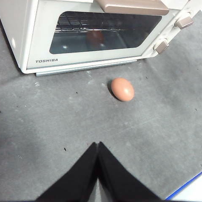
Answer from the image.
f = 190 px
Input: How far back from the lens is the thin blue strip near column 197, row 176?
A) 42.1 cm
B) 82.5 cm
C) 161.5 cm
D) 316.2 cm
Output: A) 42.1 cm
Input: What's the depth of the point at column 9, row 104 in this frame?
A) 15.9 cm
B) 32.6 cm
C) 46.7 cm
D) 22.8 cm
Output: B) 32.6 cm
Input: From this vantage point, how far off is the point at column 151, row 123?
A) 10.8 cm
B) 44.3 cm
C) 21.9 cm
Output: B) 44.3 cm
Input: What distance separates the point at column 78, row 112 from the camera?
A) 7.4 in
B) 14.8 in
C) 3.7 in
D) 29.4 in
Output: B) 14.8 in
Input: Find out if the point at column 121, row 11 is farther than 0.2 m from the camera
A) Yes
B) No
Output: A) Yes
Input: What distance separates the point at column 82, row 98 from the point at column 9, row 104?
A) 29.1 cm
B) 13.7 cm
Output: B) 13.7 cm
